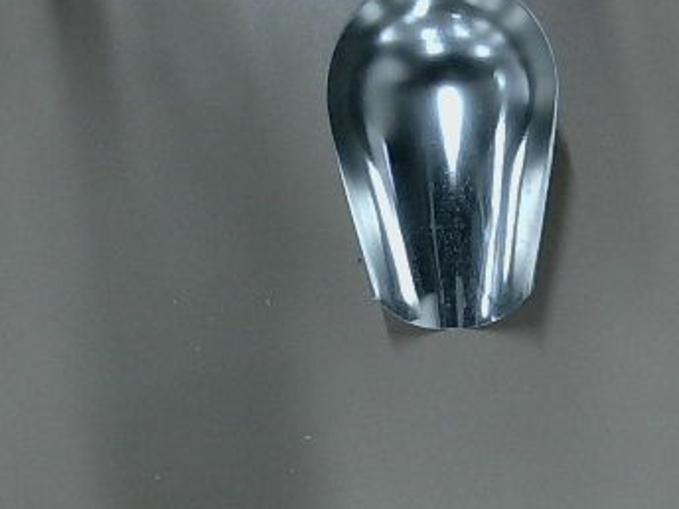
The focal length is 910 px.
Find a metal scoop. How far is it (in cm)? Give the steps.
Location: (447, 143)
Edge pixels: (326, 88), (557, 88)
Size in the image = 557 - 326 = 231 px
Physical size ≈ 9.6 cm
Distance from the camera = focal length * physical size / size in the image = 910 * 9.6 / 231 = 37.8 cm
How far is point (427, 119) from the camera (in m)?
0.381
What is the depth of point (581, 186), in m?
0.411
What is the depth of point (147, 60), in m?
0.430
